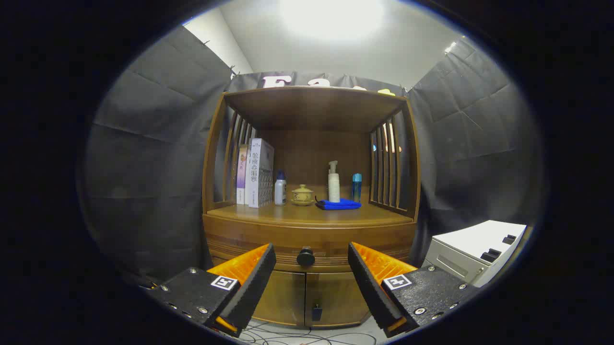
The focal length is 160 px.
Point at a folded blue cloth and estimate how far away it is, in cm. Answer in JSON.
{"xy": [339, 205], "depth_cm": 51.0}
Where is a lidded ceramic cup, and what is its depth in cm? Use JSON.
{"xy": [303, 195], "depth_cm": 55.8}
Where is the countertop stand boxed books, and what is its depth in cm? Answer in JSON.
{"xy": [256, 173], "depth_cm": 47.1}
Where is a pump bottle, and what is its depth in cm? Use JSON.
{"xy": [334, 182], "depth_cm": 59.8}
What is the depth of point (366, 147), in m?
0.694
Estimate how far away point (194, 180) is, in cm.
81.6
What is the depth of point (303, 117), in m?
0.544
